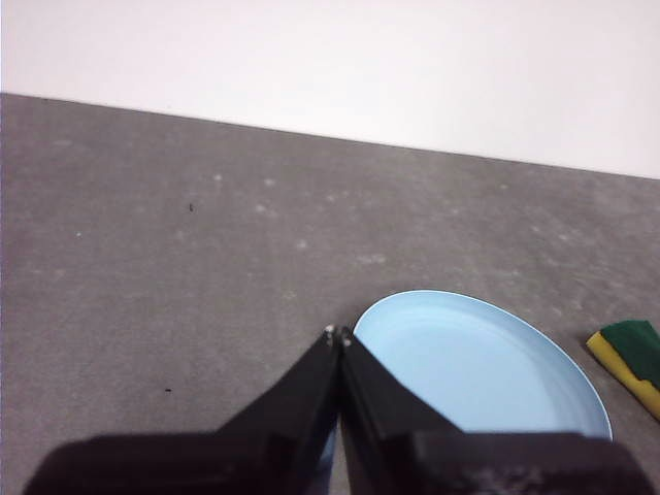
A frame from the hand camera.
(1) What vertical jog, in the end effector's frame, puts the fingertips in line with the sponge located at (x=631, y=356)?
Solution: down 16.9 centimeters
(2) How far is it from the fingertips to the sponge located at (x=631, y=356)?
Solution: about 40.1 centimeters
